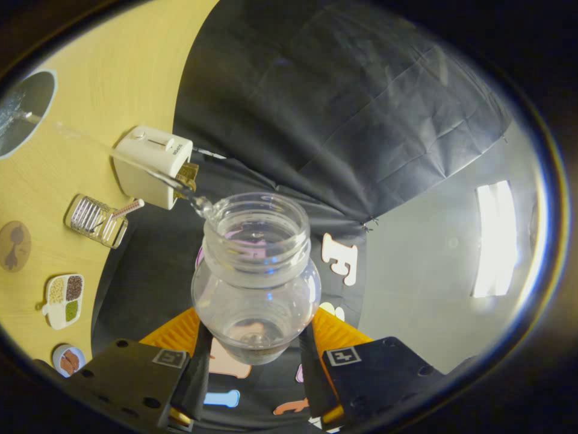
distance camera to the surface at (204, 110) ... 67.4cm
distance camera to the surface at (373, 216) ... 135.9cm
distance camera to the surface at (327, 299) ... 97.0cm
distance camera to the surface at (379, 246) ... 137.2cm
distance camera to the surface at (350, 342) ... 8.1cm
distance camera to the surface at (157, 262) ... 60.0cm
